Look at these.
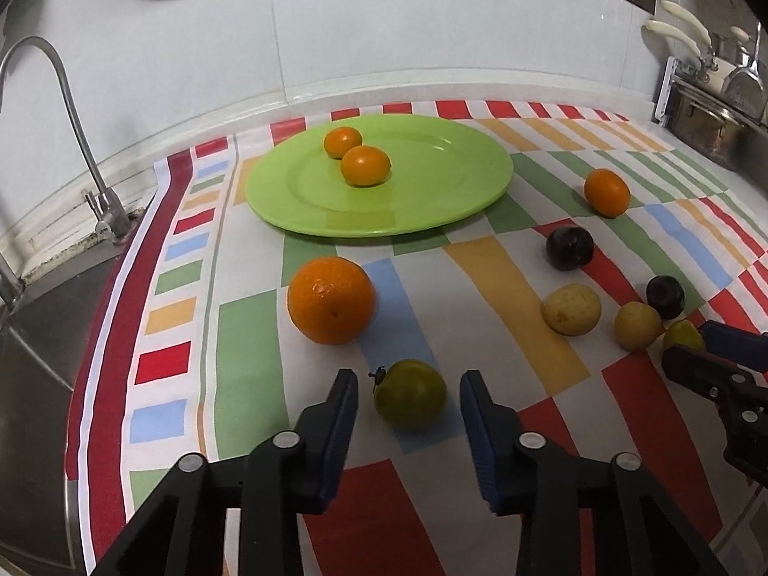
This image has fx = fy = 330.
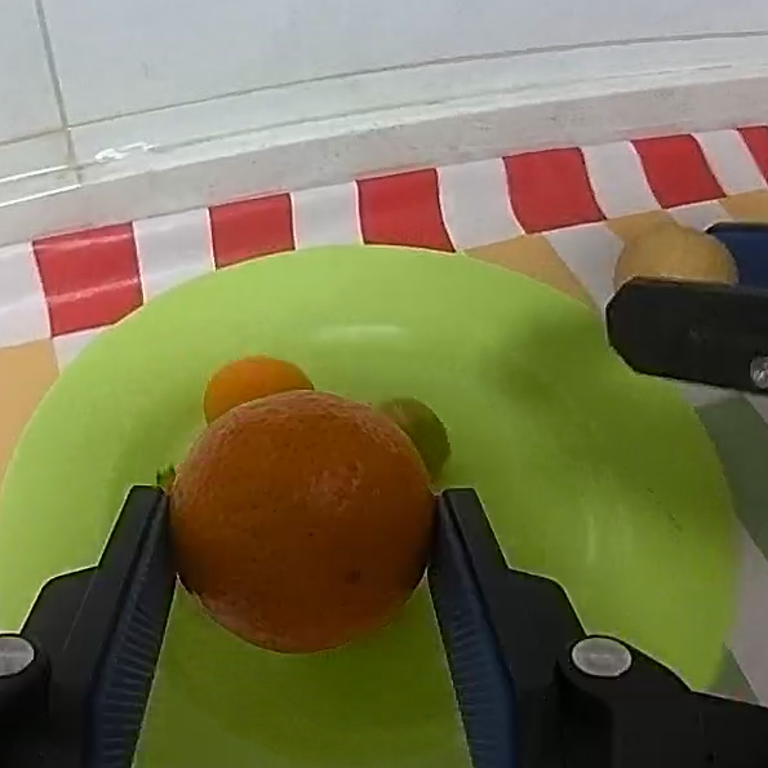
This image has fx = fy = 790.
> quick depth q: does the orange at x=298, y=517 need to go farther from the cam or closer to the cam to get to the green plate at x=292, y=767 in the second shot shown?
Farther
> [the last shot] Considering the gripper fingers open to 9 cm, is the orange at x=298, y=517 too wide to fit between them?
Nope
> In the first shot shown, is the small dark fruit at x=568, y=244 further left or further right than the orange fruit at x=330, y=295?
Right
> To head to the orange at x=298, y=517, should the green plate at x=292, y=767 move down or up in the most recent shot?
Up
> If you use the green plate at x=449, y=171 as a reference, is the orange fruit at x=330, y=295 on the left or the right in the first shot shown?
Left
